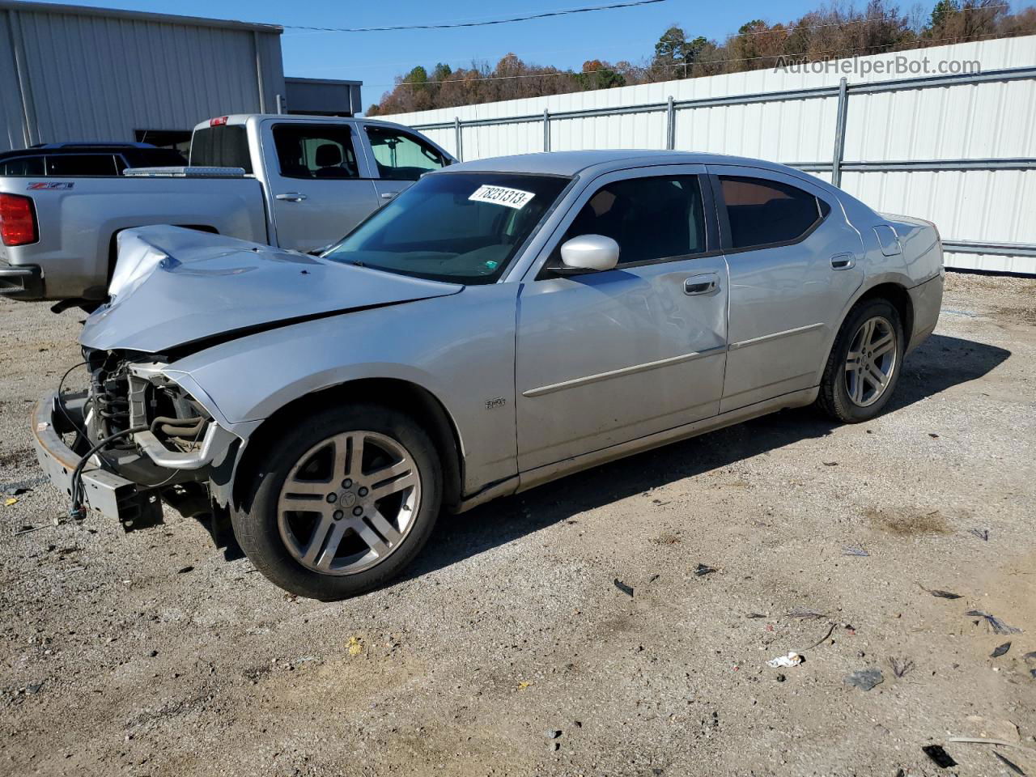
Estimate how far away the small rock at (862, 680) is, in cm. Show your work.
Opposite edges: (846, 683), (883, 676)
Actual span ≈ 12.7 cm
Span in pixels = √((883 − 846)² + (683 − 676)²) = 38 px
Focal length ≈ 840 px
Depth = focal length × actual span / span in pixels = 840 × 12.7 / 38 = 280.7 cm
